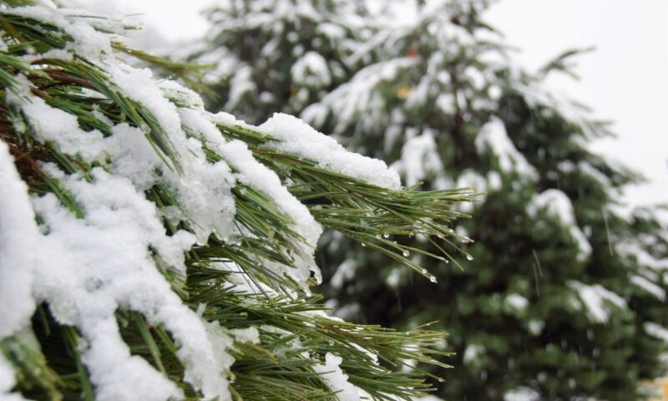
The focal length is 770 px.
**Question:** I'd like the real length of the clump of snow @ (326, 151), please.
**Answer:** It's about 9.0 cm long.

